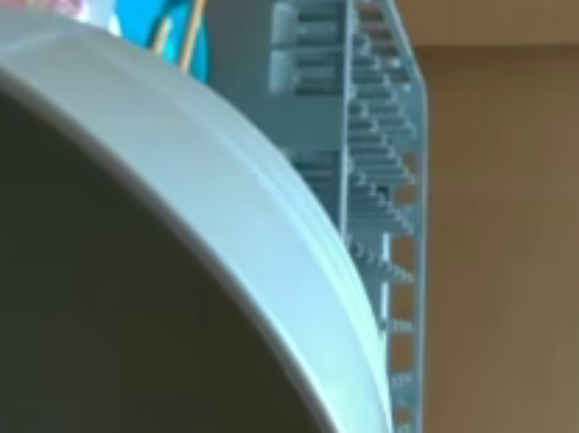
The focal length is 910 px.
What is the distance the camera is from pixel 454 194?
1169 millimetres

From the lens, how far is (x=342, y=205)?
558 mm

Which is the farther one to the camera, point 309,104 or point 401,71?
point 401,71

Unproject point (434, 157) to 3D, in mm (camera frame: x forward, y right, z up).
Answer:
(1184, 193, 77)

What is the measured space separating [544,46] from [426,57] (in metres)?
0.16

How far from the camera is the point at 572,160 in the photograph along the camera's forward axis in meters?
1.14

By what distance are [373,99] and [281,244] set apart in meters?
0.80

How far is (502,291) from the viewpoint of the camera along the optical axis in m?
1.13

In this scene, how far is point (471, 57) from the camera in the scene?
3.936 feet

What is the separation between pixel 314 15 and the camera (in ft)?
1.87

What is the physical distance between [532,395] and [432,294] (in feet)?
0.58

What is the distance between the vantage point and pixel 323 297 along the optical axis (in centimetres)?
8.7

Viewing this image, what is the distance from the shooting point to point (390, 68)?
888 mm

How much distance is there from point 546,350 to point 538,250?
0.13m

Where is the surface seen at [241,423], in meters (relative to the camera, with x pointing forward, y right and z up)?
(0.127, -0.006, -0.028)

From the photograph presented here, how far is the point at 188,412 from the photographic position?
0.427 ft

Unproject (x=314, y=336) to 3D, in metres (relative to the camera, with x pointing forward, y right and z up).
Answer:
(0.080, 0.002, -0.010)

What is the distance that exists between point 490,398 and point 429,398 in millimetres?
76

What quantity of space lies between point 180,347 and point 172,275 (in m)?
0.01
